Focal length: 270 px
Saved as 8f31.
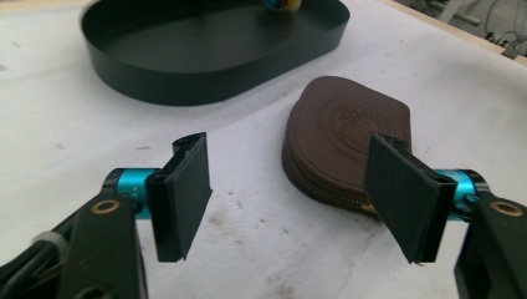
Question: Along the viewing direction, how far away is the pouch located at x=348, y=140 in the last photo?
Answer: About 7 in from the camera.

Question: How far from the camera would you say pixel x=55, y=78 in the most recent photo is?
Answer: About 8 in.

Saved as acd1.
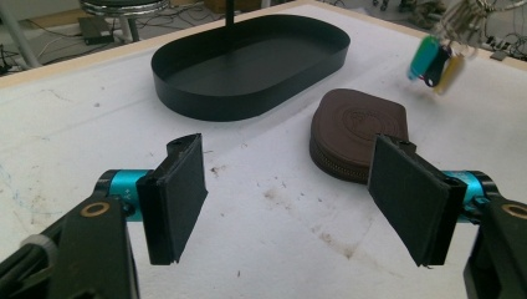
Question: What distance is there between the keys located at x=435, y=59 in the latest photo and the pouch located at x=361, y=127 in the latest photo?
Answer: Estimated: 6 in.

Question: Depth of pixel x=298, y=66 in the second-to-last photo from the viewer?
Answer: I'd say 11 in.

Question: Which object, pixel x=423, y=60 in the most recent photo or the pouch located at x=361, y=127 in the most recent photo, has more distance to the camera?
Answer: Pixel x=423, y=60 in the most recent photo is deeper.

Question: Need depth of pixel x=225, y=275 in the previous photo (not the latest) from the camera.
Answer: Looks like 5 in.

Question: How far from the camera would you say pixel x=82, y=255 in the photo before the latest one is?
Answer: Roughly 2 in.

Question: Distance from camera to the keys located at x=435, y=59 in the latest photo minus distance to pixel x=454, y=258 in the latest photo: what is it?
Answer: The keys located at x=435, y=59 in the latest photo is farther by 5 in.

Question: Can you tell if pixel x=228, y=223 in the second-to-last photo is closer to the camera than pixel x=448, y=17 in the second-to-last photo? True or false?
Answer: true

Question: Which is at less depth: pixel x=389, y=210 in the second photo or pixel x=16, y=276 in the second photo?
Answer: That's pixel x=16, y=276 in the second photo.

